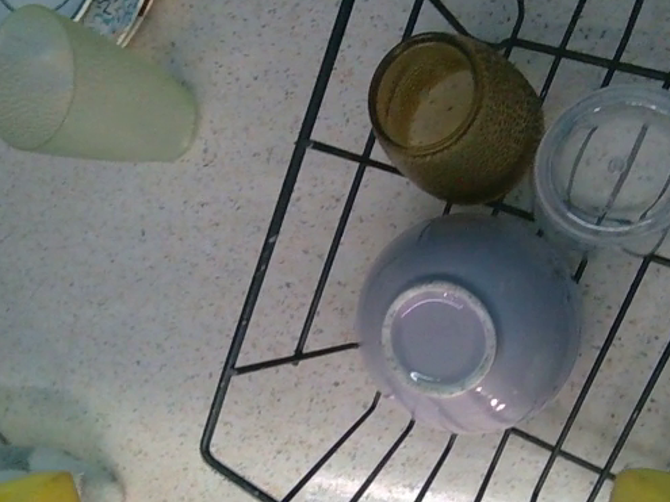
**Question:** If the brown textured cup at column 455, row 112 rolls and bumps the pale frosted translucent cup at column 67, row 94, does the pale frosted translucent cup at column 67, row 94 get pushed left or right as the camera sees it?
**Answer:** Left

**Question:** Which should a helper touch first if told to work through the objects from left to right in this photo, the pale frosted translucent cup at column 67, row 94 or the brown textured cup at column 455, row 112?
**Answer:** The pale frosted translucent cup

